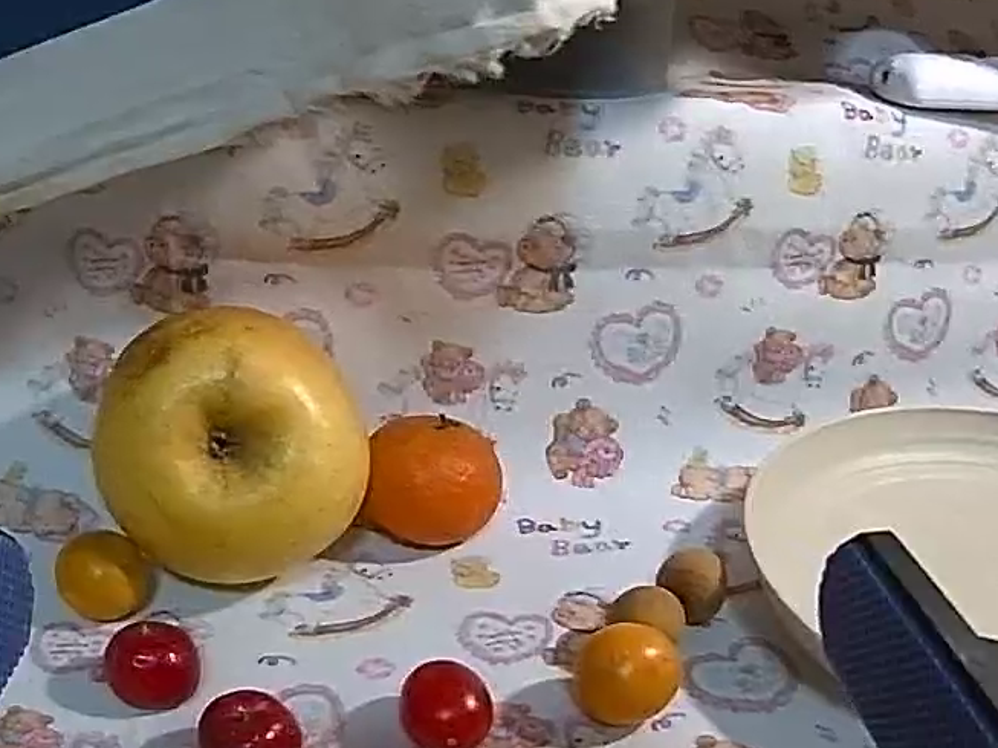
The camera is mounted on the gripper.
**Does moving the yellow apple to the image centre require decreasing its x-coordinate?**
no

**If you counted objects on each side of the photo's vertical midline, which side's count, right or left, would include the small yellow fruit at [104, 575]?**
left

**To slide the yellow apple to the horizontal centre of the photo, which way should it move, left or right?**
right

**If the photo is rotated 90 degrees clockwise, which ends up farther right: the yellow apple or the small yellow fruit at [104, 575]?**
the yellow apple

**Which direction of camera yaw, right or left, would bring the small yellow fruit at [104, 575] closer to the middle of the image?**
left

